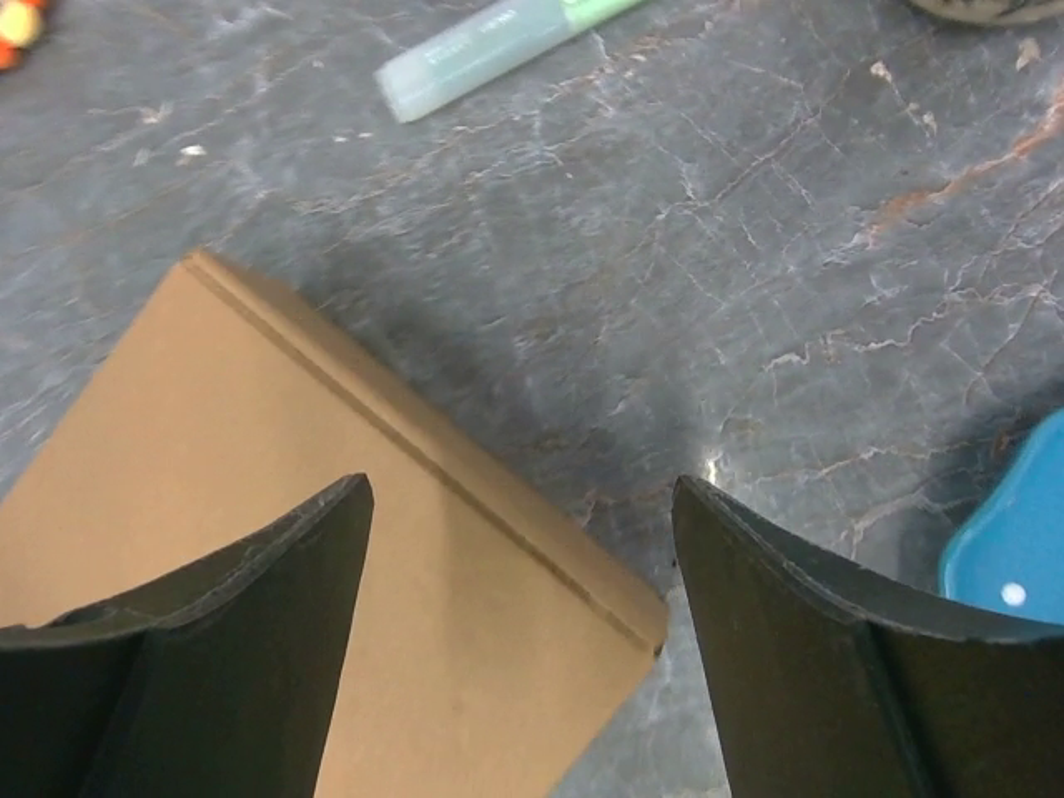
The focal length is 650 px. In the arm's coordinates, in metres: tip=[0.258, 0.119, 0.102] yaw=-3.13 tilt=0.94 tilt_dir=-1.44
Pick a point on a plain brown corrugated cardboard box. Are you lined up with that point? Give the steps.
Plain brown corrugated cardboard box: pixel (504, 635)
Spot straight below the gripper: (563, 473)
Gap right in the picture ≈ -0.009 m
Gap up in the picture ≈ -0.041 m
Picture right, in the arm's axes = (cos(yaw), sin(yaw)) = (cos(-3.13), sin(-3.13)) = (-1.000, -0.012)
Picture up, in the arm's axes = (-sin(yaw), cos(yaw)) = (0.012, -1.000)
Move = gap right × picture right + gap up × picture up = -0.009 × (-1.000, -0.012) + (-0.041) × (0.012, -1.000) = (0.009, 0.041) m
Target = tip + move = (0.258, 0.119) + (0.009, 0.041) = (0.267, 0.160) m
Distance to move = √(0.009² + 0.041²) = 0.042 m
Lined up (within 0.02 m)? 0.042 ≥ 0.02, so no
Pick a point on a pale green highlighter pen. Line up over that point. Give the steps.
Pale green highlighter pen: pixel (511, 32)
Spot straight below the gripper: (563, 473)
Gap right in the picture ≈ -0.015 m
Gap up in the picture ≈ 0.160 m
Picture right, in the arm's axes = (cos(yaw), sin(yaw)) = (cos(-3.13), sin(-3.13)) = (-1.000, -0.012)
Picture up, in the arm's axes = (-sin(yaw), cos(yaw)) = (0.012, -1.000)
Move = gap right × picture right + gap up × picture up = -0.015 × (-1.000, -0.012) + 0.160 × (0.012, -1.000) = (0.017, -0.160) m
Target = tip + move = (0.258, 0.119) + (0.017, -0.160) = (0.275, -0.041) m
Distance to move = √(0.017² + (-0.160)²) = 0.161 m
Lined up already (within 0.02 m)? 0.161 ≥ 0.02, so no
